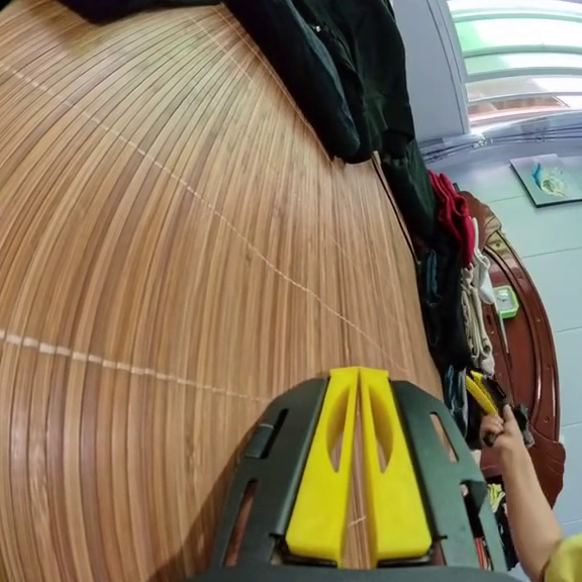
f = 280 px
Input: More than 3.7 m between the camera and the spot at (481, 216)? True or false?
Output: False
Input: Has the spot at (374, 207) got more than 0.3 m of space between it and the camera? True or false?
Output: True
Input: Out of the spot at (434, 217) and the spot at (231, 140), which one is the farther away?
Output: Comparing how far the spot at (434, 217) and the spot at (231, 140) are from the camera, the farther is the spot at (434, 217).
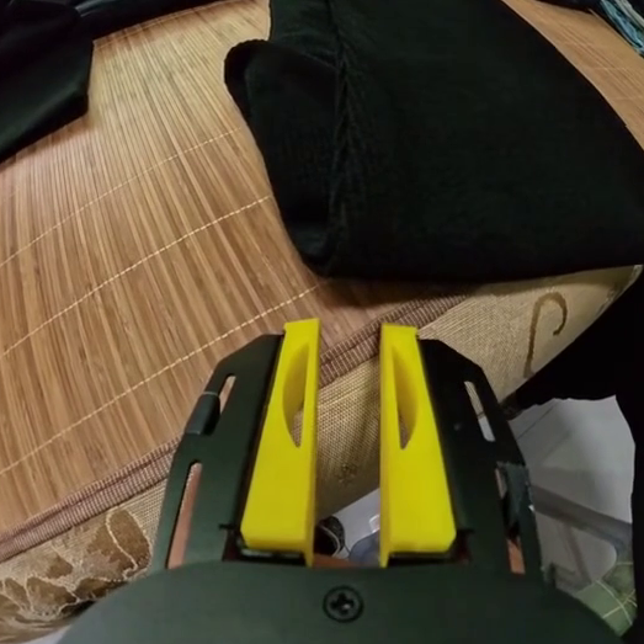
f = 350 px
Input: More than 0.43 m between the camera and the spot at (111, 574)? True or false?
Output: False
Input: Has the spot at (48, 451) got more than 0.3 m of space between it and the camera? True or false?
Output: False
Input: Out of the spot at (642, 470) and the spot at (65, 287), which one is the farther away?
Output: Comparing how far the spot at (642, 470) and the spot at (65, 287) are from the camera, the farther is the spot at (642, 470).
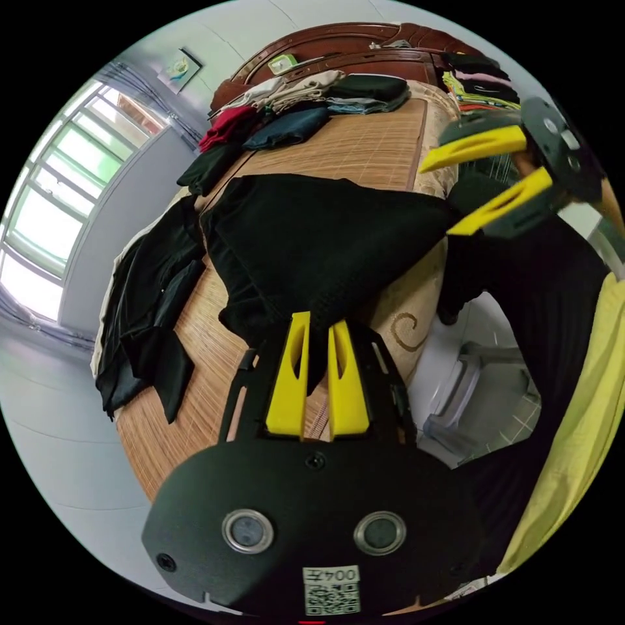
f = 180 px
Input: More than 0.6 m between the camera and the spot at (217, 359)? True or false?
Output: False
Input: Has the spot at (213, 427) got more than 0.8 m of space between it and the camera? True or false?
Output: False
Input: Out of the spot at (213, 174) and the spot at (198, 409), which one is the farther away?
Output: Comparing how far the spot at (213, 174) and the spot at (198, 409) are from the camera, the farther is the spot at (213, 174).
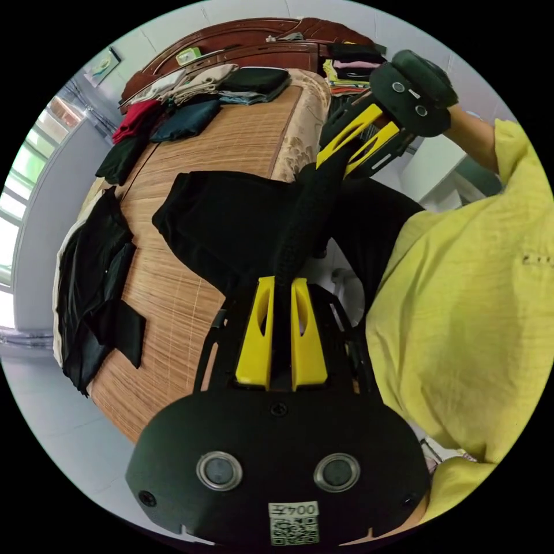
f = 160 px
Input: More than 0.2 m between the camera and the spot at (249, 165)? True or false?
Output: True
Input: Has the spot at (157, 178) got more than 0.47 m of space between it and the camera? True or false?
Output: True
